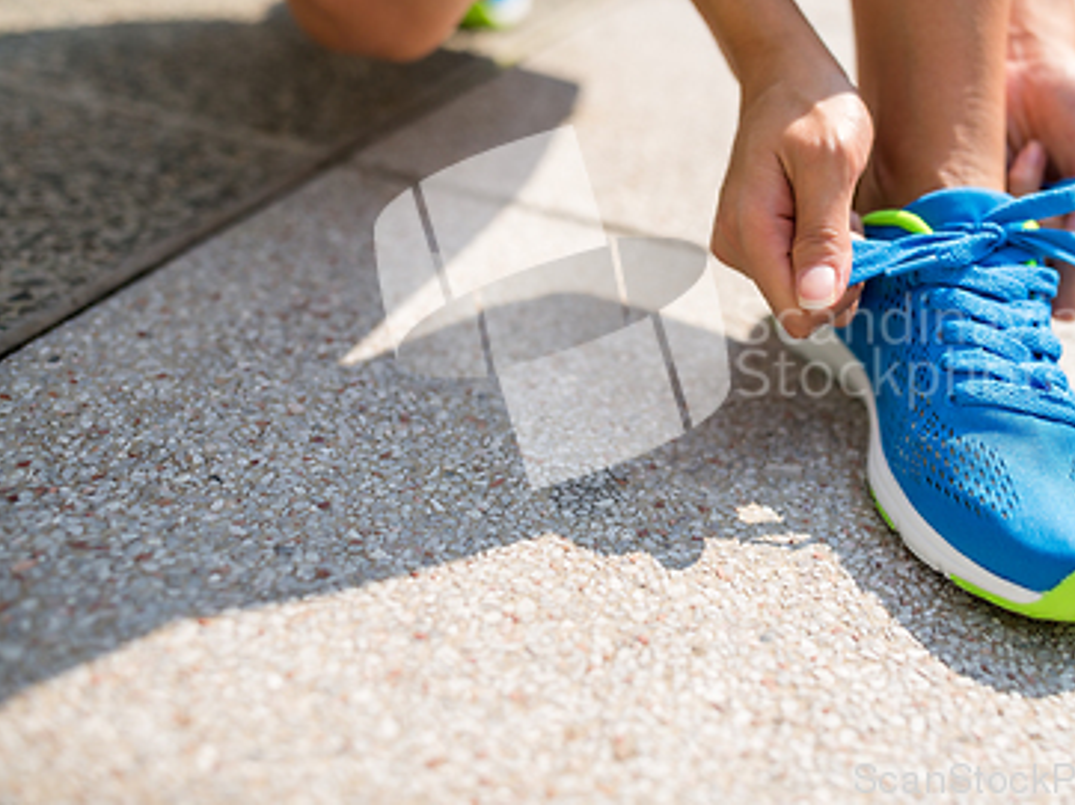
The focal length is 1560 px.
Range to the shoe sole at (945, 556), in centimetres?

66.3

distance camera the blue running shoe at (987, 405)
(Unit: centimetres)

68.4

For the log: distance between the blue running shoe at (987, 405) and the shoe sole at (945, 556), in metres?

0.070

